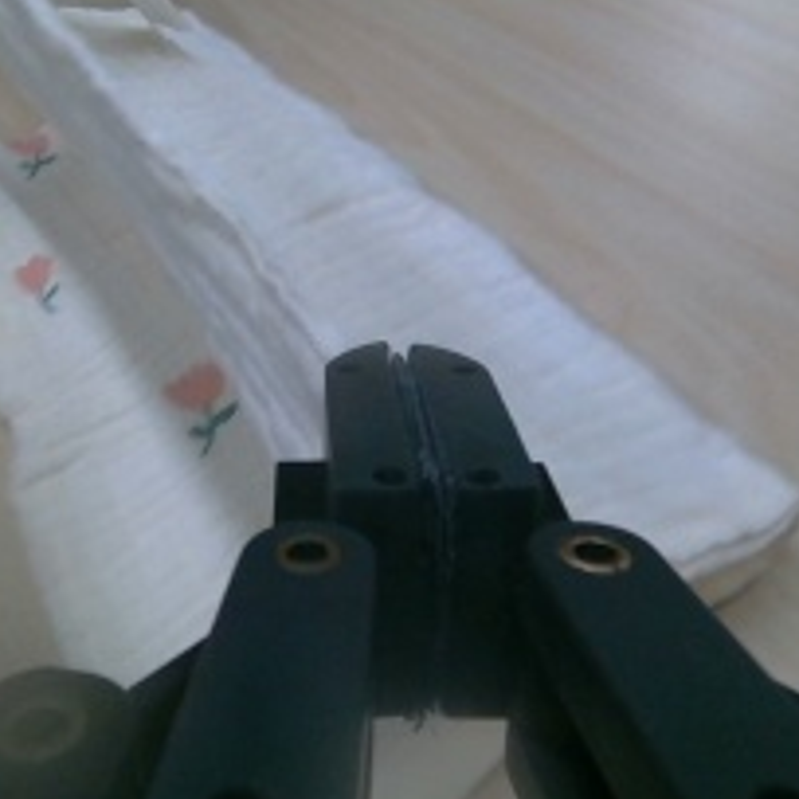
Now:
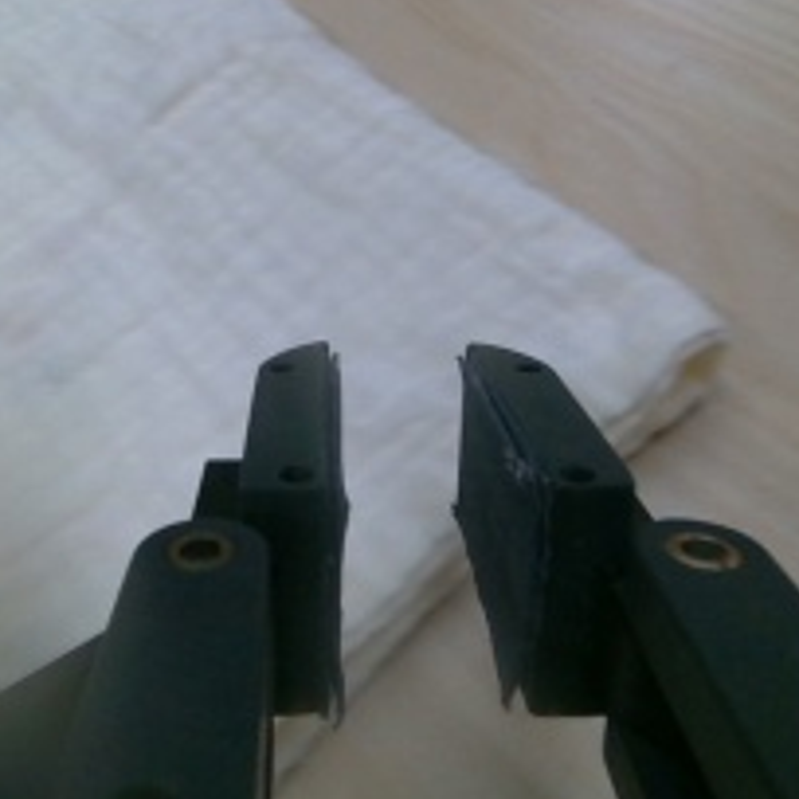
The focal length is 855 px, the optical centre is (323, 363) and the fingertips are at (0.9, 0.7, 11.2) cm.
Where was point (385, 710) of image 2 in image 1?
out of view
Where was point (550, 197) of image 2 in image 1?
[634, 359]
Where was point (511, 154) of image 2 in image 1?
[600, 316]
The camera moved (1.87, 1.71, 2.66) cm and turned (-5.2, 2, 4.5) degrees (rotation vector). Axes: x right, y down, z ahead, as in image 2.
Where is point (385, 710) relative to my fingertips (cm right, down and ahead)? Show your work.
Match in image 1: out of view, so can't triangulate
Depth ≈ 13.2 cm
Right of the camera = (x - centre x) * depth / focal length = (385 - 323) * 13.2 / 855 = 1.0 cm
Down from the camera = (y - centre y) * depth / focal length = (710 - 363) * 13.2 / 855 = 5.4 cm
From the fingertips = (right, down, depth) - fingertips = (1.0, 5.4, 13.2) - (0.9, 0.7, 11.2) = (0.1, 4.7, 2.0) cm
Between the fingers? no
